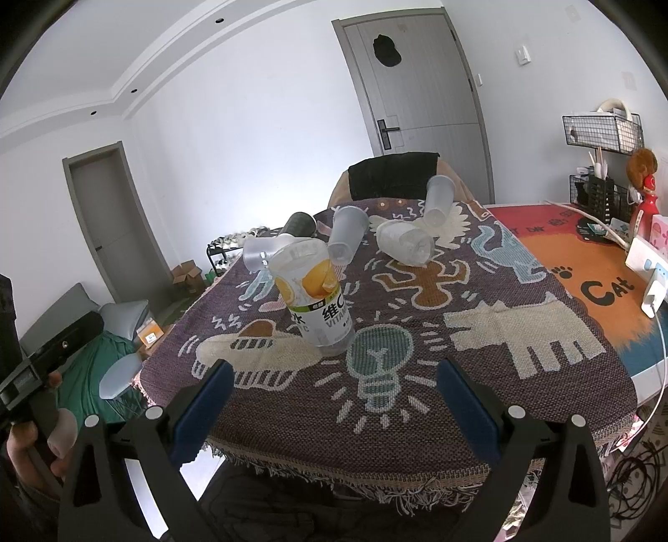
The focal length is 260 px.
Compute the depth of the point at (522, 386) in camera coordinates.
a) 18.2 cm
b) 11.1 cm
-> a) 18.2 cm
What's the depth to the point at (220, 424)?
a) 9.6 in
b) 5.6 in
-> a) 9.6 in
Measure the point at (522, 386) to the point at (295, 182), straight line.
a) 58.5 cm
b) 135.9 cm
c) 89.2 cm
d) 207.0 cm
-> d) 207.0 cm
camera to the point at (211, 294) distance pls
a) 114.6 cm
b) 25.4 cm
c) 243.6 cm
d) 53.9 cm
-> d) 53.9 cm
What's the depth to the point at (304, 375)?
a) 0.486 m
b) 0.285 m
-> b) 0.285 m
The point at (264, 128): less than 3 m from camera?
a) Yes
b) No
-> a) Yes
